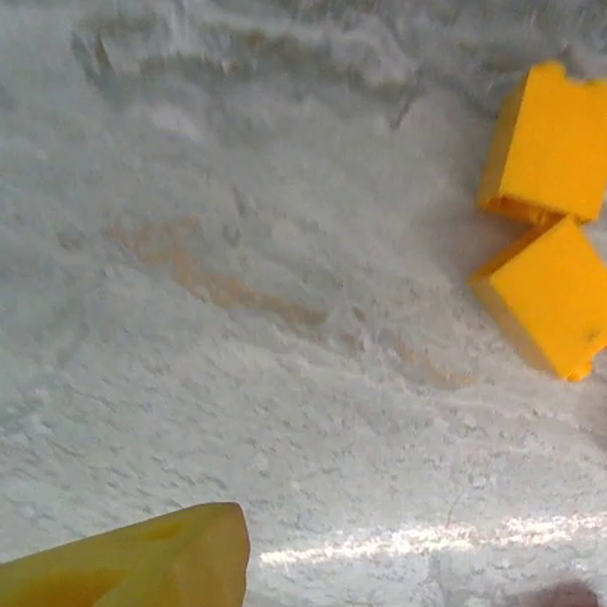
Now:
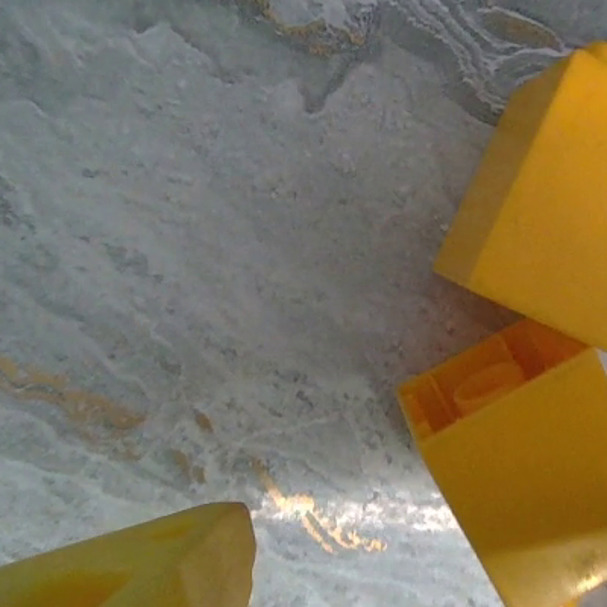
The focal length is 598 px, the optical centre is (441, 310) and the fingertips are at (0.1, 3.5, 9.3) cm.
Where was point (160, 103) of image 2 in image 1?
[314, 138]
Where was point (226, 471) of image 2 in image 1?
[376, 342]
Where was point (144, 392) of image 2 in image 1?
[324, 300]
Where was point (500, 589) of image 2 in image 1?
[546, 356]
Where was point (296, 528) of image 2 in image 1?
[421, 374]
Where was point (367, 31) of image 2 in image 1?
[417, 80]
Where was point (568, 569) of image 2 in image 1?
[582, 341]
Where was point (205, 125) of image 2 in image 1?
[339, 145]
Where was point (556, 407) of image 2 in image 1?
[557, 249]
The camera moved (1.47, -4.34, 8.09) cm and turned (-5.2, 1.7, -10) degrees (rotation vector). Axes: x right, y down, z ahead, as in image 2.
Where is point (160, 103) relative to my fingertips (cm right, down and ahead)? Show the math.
Same point in image 1: (314, 138)
Lens distortion: small
With the camera's turn undone = (314, 138) rotated by (5.2, -1.7, 10) degrees = (329, 54)
Shift in x = 329 − 160 = 169 px
Pixels from centre = 329 − 441 = -112 px
Depth = (focal length × move right − pixels from centre × move ahead) / shift = (598 × 1.47 − (-112) × 8.09) / 169 = (879.06 − (-906.08)) / 169 = 1785.14 / 169 = 10.6 cm
Right of the camera = (x − centre x) × depth / focal length = (160 − 441) × 10.6 / 598 = -5.0 cm
Down from the camera = (y − centre y) × depth / focal length = (103 − 310) × 10.6 / 598 = -3.7 cm
Offset = (right, down, depth) − fingertips = (-5.0, -3.7, 10.6) − (0.1, 3.5, 9.3) = (-5.1, -7.2, 1.3) cm
Between the fingers? no
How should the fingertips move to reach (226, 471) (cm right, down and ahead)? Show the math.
Same point in image 1: (376, 342)
Lens distortion: small
With the camera's turn undone = (376, 342) rotated by (5.2, -1.7, 10) degrees = (358, 275)
Shift in y = 275 − 471 = -196 px
Pixels from centre = 275 − 310 = -35 px
Depth = (focal length × move down − pixels from centre × move ahead) / shift = (598 × (-4.34) − (-35) × 8.09) / (-196) = (-2595.32 − (-283.15)) / (-196) = -2312.17 / (-196) = 11.8 cm
Right of the camera = (x − centre x) × depth / focal length = (226 − 441) × 11.8 / 598 = -4.2 cm
Down from the camera = (y − centre y) × depth / focal length = (471 − 310) × 11.8 / 598 = 3.2 cm
Offset = (right, down, depth) − fingertips = (-4.2, 3.2, 11.8) − (0.1, 3.5, 9.3) = (-4.3, -0.3, 2.5) cm
Between the fingers? no
